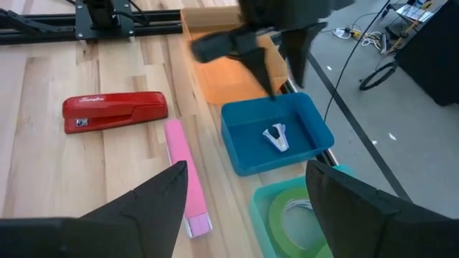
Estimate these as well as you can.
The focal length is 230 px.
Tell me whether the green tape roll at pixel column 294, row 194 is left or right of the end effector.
Right
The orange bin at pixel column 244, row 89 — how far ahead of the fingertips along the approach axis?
Roughly 37.7 centimetres
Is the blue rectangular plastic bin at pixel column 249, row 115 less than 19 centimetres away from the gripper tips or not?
No
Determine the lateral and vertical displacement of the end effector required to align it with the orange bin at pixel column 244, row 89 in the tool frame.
Right: 2.4 centimetres, then down: 3.3 centimetres
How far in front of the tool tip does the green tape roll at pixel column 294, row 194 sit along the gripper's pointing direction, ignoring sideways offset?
Roughly 23.4 centimetres
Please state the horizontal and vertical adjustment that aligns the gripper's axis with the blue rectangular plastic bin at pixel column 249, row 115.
Right: 3.2 centimetres, then down: 8.1 centimetres
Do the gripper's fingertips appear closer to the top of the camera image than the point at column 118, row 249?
Yes
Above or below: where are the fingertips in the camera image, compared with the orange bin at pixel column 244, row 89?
Below
